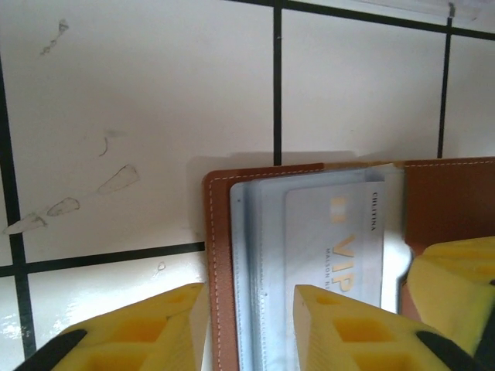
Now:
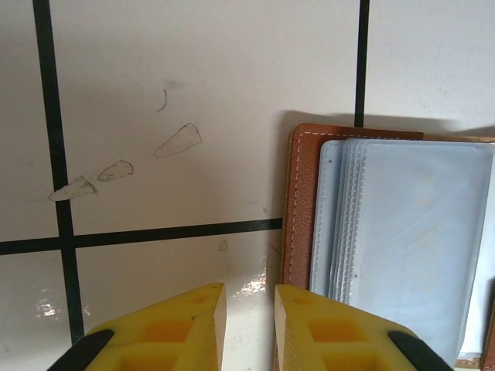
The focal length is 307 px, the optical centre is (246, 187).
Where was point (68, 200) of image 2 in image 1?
[21, 233]
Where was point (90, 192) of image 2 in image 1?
[41, 225]
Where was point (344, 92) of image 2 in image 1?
[263, 133]
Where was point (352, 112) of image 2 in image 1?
[271, 150]
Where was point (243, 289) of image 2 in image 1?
hidden
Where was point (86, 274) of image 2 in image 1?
[38, 296]
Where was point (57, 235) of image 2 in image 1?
[11, 263]
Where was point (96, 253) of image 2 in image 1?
[47, 277]
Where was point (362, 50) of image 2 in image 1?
[277, 99]
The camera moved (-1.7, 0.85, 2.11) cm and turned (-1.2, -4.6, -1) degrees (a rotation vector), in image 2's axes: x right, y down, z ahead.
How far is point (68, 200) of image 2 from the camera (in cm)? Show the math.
In image 1: (21, 233)
Lens distortion: small
Without the rotation = (21, 233) rotated by (1.2, 4.6, 1) degrees = (57, 221)
Parallax in y = 221 - 200 = 21 px
Pixels from centre = 221 - 187 = 34 px
Depth = (focal length * move down - pixels from centre * move ahead) / parallax = (307 * 0.85 - 34 * 2.11) / 21 = (260.95 - 71.74) / 21 = 189.21 / 21 = 9.0 cm
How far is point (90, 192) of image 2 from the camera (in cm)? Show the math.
In image 1: (41, 225)
Lens distortion: small
Without the rotation = (41, 225) rotated by (1.2, 4.6, 1) degrees = (75, 214)
Parallax in y = 214 - 192 = 22 px
Pixels from centre = 214 - 187 = 27 px
Depth = (focal length * move down - pixels from centre * move ahead) / parallax = (307 * 0.85 - 27 * 2.11) / 22 = (260.95 - 56.97) / 22 = 203.98 / 22 = 9.3 cm
